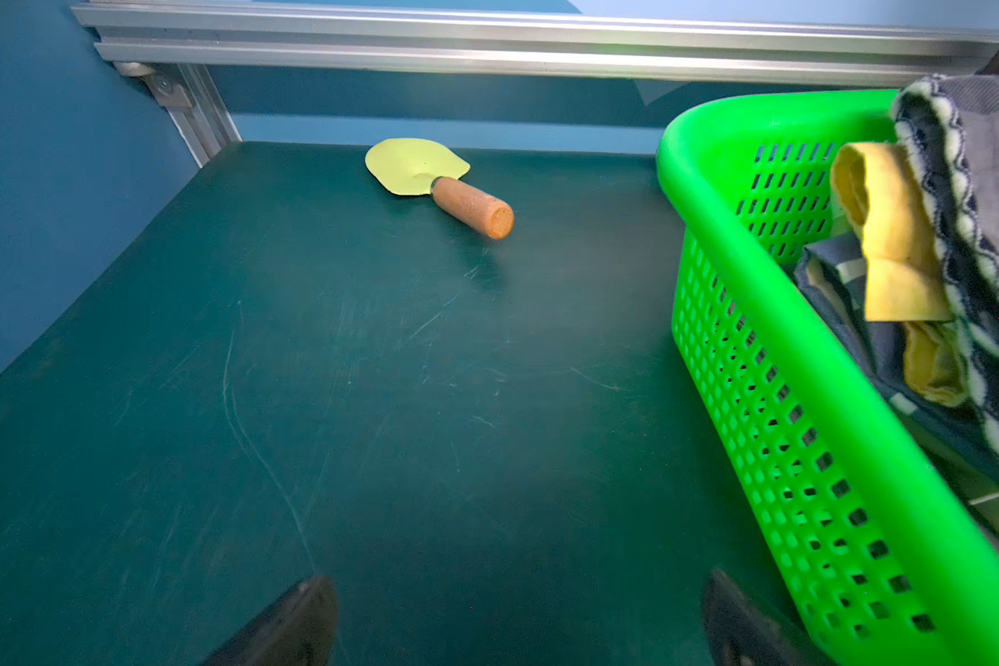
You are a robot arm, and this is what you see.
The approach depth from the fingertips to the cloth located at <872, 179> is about 4 inches.
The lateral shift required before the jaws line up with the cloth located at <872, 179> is 6 inches to the right.
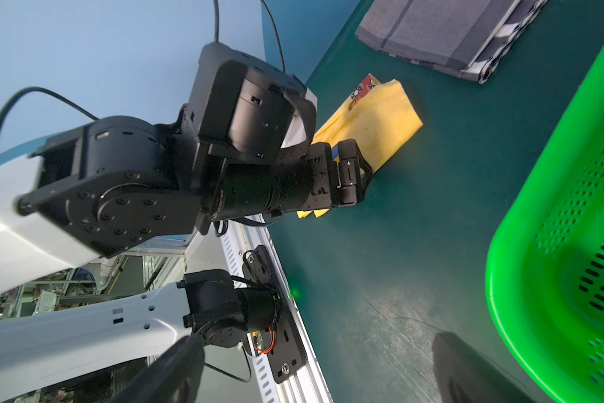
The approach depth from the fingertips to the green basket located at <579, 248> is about 4 inches.
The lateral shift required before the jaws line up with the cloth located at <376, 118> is 3 inches to the right.
